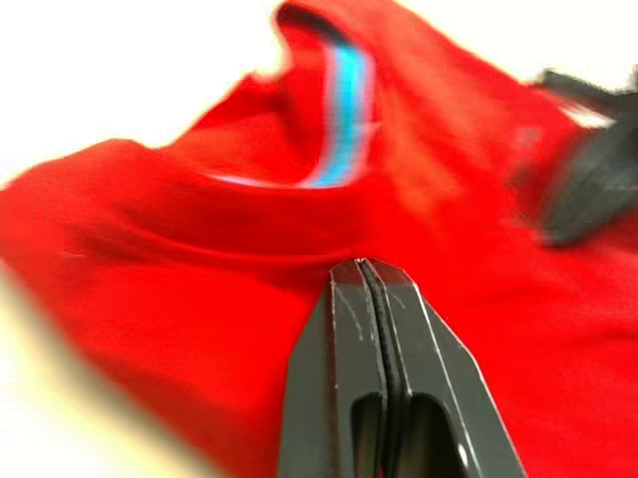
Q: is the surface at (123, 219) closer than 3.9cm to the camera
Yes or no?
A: No
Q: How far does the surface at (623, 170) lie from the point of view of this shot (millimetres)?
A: Roughly 131mm
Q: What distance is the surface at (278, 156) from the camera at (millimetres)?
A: Roughly 125mm
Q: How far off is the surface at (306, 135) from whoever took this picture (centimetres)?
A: Roughly 13.0cm
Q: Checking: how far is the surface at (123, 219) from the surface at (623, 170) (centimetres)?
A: Roughly 15.8cm
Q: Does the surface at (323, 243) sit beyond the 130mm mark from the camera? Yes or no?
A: No
